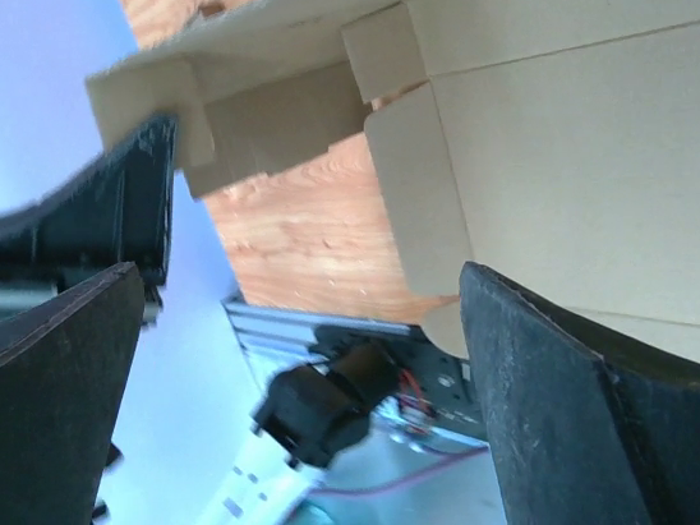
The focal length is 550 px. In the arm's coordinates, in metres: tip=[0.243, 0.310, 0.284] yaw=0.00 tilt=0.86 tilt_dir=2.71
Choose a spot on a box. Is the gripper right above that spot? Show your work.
Box: pixel (598, 53)
Where the gripper would land: (642, 71)
Gap right in the picture ~ -0.025 m
Gap up in the picture ~ 0.006 m
Picture right, in the arm's axes = (cos(yaw), sin(yaw)) = (cos(0.00), sin(0.00)) = (1.000, 0.000)
Picture up, in the arm's axes = (-sin(yaw), cos(yaw)) = (0.000, 1.000)
Move = gap right * picture right + gap up * picture up = -0.025 * (1.000, 0.000) + 0.006 * (0.000, 1.000) = (-0.025, 0.006) m
Goal = tip + move = (0.243, 0.310) + (-0.025, 0.006) = (0.218, 0.316) m
Distance to move = sqrt((-0.025)**2 + 0.006**2) = 0.026 m
Lined up (within 0.02 m)? 0.026 >= 0.02, so no
